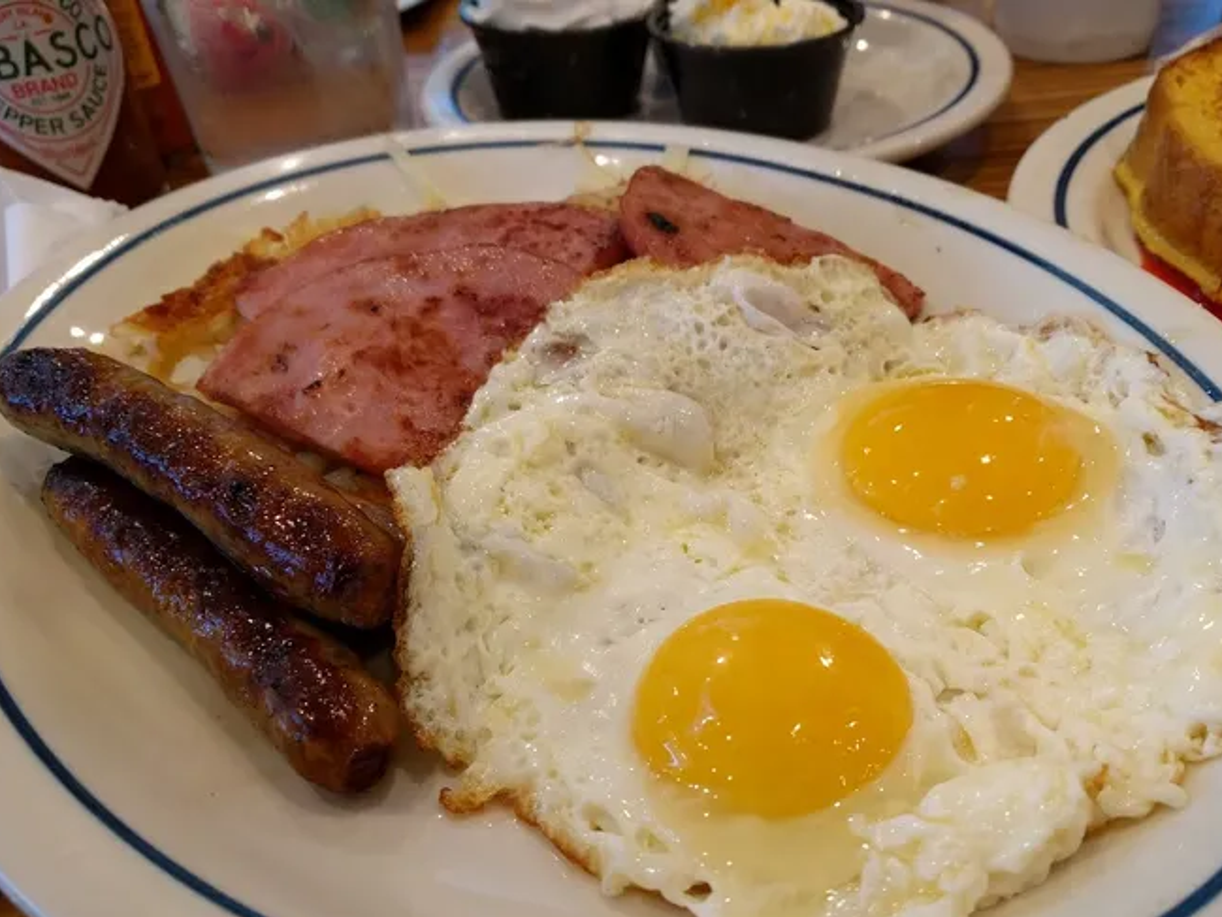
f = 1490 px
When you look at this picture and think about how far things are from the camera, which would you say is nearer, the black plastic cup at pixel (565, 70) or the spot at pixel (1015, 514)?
the spot at pixel (1015, 514)
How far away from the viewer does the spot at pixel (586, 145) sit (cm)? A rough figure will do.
41 centimetres
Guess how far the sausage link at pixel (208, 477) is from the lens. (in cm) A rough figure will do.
28 centimetres
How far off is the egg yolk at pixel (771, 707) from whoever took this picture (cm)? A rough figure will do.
27 centimetres
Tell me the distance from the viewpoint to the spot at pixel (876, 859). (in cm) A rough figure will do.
25 centimetres
